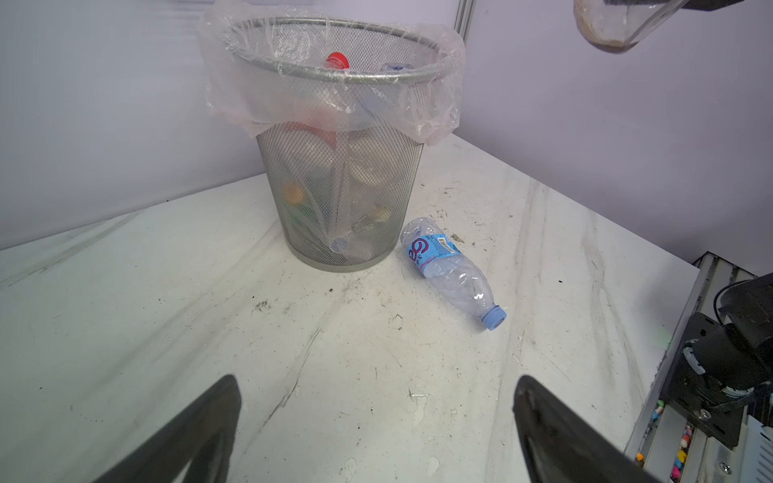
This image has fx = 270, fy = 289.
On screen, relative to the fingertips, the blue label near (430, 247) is higher.
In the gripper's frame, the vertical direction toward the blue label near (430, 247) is down.
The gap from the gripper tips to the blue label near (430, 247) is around 13.3 inches.
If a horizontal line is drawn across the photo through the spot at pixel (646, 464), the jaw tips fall above it.
